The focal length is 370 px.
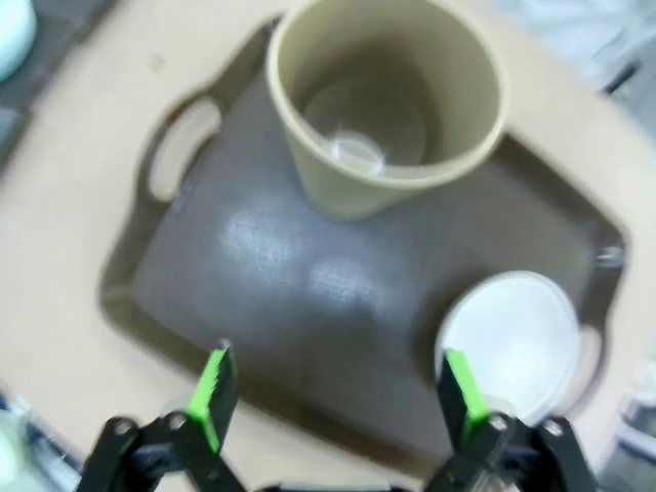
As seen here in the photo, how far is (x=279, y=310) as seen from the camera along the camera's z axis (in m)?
0.27

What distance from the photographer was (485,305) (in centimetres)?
27.0

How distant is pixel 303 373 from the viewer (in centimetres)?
27.2

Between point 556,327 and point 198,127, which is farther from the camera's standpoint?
point 198,127

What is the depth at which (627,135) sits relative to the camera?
1.006 feet

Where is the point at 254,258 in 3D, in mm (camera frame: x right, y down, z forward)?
(-55, 3, 270)

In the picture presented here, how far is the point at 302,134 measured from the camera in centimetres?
11.7

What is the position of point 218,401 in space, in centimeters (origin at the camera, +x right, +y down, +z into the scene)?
(-3.7, 4.9, 11.3)

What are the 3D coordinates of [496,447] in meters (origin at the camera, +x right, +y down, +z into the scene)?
(0.044, 0.051, 0.082)

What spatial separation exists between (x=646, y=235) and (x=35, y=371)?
0.64 m

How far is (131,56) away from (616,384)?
58.6 cm

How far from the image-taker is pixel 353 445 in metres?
0.26

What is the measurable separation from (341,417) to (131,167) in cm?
26.3

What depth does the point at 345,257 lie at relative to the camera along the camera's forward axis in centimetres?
27.5

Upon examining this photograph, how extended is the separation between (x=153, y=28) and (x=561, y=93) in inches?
15.79

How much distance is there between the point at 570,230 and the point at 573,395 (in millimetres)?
163

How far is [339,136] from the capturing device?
0.904ft

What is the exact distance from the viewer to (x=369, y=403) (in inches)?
10.84

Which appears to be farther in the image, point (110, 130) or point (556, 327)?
point (110, 130)

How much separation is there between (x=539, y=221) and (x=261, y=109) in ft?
0.83
